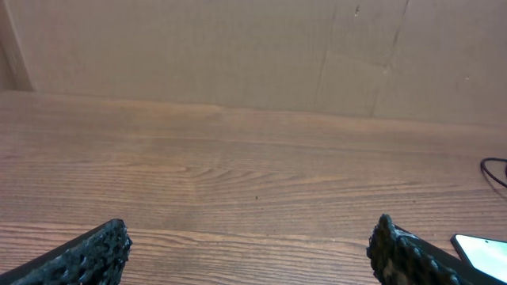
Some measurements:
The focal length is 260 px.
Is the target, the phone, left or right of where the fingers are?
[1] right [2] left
[1] right
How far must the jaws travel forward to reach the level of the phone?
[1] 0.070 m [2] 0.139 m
[2] 0.139 m
